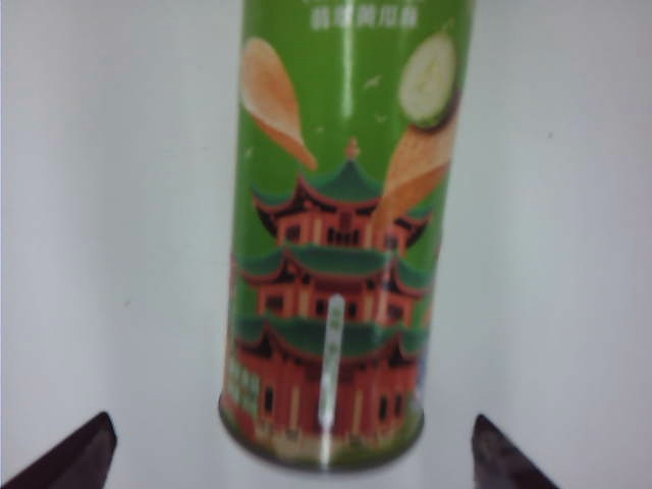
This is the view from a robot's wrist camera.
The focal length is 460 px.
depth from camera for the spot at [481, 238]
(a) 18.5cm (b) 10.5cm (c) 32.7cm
a
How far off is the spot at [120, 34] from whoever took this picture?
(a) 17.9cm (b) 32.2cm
a
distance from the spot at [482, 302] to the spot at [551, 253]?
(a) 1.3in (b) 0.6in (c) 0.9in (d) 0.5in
a
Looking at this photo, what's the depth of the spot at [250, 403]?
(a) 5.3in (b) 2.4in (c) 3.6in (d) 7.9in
a
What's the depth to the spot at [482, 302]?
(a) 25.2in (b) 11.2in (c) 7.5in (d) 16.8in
c
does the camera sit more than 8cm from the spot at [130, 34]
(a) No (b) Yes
b
